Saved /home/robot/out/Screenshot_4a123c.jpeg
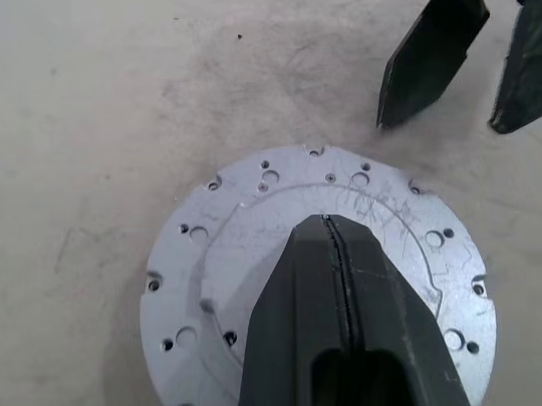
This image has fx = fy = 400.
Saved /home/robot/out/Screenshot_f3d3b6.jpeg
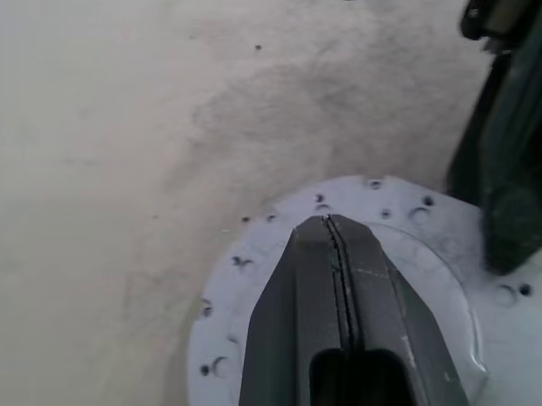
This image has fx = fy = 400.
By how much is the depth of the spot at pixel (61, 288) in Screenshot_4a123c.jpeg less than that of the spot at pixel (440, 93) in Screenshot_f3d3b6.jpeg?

2.8cm

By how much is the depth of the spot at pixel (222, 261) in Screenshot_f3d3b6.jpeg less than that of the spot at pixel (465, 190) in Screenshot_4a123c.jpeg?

4.0cm

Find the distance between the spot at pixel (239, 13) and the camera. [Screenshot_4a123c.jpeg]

20.4cm

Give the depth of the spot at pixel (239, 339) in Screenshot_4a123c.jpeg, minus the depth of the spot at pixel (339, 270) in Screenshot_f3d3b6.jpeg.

2.5cm

